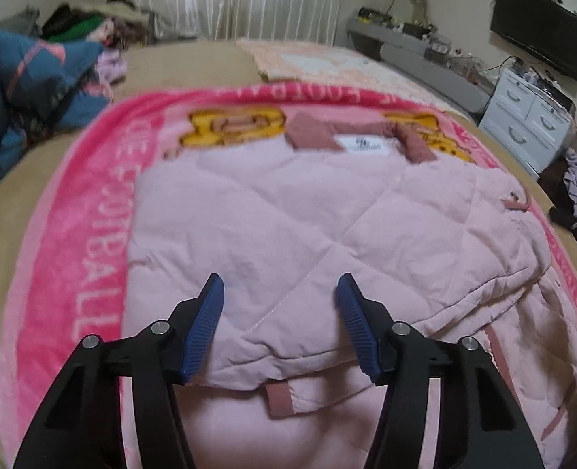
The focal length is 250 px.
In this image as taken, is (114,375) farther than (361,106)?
No

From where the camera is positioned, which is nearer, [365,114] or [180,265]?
[180,265]

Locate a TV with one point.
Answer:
[538,47]

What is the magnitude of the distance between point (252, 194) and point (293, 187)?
0.098 ft

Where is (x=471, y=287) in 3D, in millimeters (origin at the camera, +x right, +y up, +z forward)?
(126, -39, 135)

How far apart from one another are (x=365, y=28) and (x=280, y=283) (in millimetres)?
2775

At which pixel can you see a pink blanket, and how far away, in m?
(89, 246), 0.203 m

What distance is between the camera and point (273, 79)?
551 millimetres

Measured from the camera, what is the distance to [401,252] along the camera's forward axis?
14.9cm

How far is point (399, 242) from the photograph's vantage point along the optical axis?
0.153 meters

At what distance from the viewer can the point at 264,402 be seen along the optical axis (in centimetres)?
12.3

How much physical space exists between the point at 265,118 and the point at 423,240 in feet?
1.126

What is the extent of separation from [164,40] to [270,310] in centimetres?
245.0

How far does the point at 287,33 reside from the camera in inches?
76.14

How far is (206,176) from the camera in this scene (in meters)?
0.180

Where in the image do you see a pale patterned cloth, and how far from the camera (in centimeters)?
[320,59], 86.2 centimeters

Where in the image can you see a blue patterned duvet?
[16,84]

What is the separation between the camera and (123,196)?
0.823 ft

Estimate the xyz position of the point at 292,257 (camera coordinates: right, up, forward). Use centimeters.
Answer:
(0.3, -1.3, 14.4)

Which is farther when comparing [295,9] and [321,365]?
[295,9]

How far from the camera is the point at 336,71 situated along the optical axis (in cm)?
74.0

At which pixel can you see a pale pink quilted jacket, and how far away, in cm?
(279, 205), 16.8 cm
